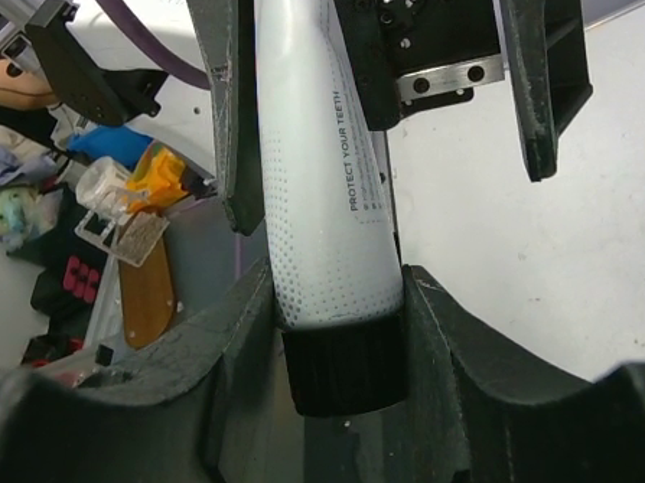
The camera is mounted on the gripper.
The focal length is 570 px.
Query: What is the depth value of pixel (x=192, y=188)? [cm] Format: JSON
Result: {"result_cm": 99.4}
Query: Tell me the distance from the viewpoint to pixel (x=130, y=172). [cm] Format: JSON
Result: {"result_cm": 114.3}
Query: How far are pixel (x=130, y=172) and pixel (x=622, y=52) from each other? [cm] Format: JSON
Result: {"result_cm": 89.6}
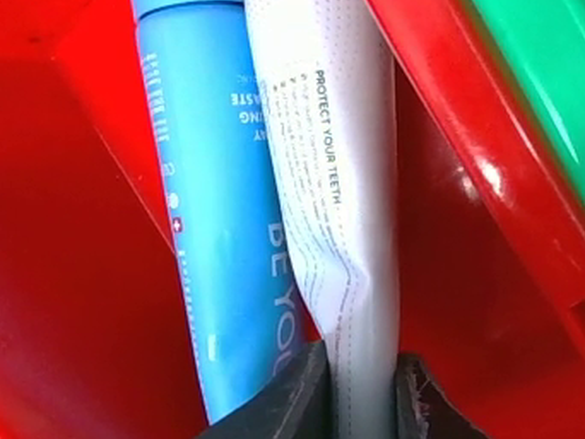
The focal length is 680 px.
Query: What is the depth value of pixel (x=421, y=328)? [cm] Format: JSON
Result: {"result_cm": 16.9}
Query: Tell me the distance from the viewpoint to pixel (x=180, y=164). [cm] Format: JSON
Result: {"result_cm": 14.7}
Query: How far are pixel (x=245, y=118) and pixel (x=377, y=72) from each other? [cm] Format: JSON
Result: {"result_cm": 3.0}
